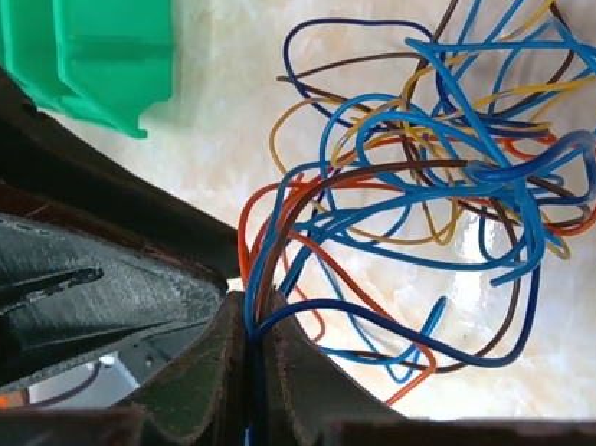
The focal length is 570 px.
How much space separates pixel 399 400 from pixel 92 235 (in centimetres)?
18.0

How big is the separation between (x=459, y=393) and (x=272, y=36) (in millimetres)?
198

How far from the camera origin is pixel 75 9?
32.3 centimetres

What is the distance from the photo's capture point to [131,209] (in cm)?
16.2

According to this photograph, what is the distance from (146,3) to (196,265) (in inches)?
10.51

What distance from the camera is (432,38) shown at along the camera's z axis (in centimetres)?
22.4

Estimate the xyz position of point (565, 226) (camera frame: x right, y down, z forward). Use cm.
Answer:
(8.8, 0.1, 19.1)

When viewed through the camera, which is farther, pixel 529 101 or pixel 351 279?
pixel 351 279

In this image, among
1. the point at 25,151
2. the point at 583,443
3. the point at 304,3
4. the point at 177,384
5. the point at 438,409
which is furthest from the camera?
the point at 304,3

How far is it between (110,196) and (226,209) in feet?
0.65

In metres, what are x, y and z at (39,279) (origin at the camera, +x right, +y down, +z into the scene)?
(-0.070, 0.015, 0.149)

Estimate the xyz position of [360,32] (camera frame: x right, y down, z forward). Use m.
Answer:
(0.028, -0.085, 0.252)

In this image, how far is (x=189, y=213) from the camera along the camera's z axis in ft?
0.54

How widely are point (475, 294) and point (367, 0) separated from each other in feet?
0.43

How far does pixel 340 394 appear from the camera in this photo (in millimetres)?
82

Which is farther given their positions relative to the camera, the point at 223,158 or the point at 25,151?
the point at 223,158

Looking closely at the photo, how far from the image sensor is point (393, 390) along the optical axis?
0.27m

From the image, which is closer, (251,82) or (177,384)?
(177,384)

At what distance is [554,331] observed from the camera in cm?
20.4

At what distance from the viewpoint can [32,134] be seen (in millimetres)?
158

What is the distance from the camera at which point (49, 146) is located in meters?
0.16

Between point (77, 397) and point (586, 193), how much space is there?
0.62 metres

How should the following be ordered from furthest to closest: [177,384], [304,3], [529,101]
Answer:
[304,3] > [529,101] > [177,384]
